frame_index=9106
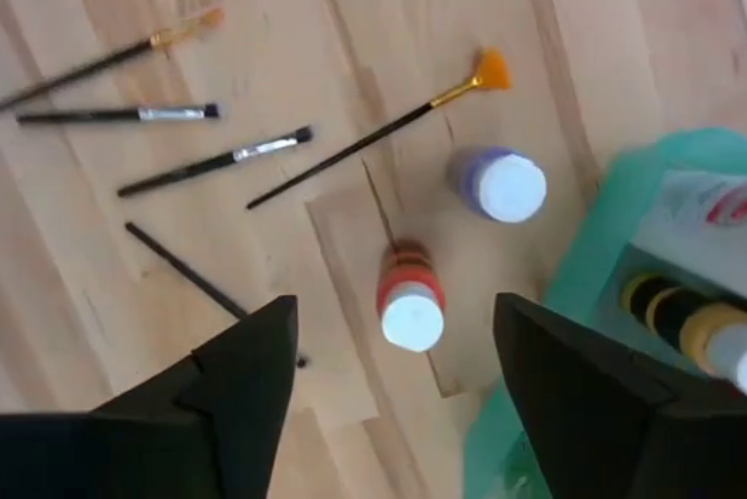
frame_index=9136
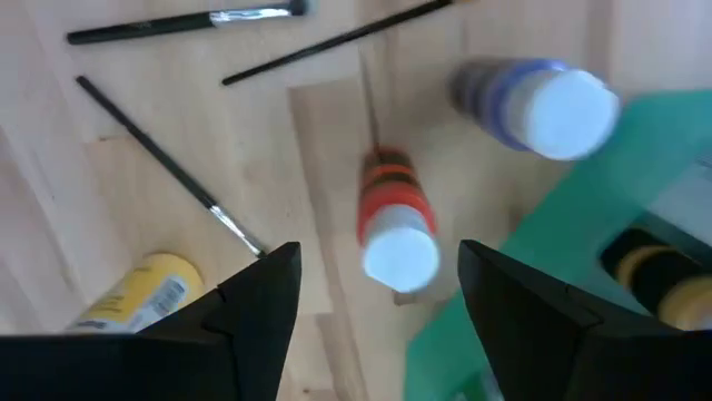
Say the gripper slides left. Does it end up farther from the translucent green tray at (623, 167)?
yes
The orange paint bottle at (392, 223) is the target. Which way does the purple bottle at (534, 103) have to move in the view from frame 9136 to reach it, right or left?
left
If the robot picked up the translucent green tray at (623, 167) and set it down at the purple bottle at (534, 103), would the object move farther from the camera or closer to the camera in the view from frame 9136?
closer
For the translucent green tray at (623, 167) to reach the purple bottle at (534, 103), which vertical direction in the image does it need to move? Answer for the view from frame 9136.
up
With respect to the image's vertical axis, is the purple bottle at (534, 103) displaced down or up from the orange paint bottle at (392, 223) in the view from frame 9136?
up
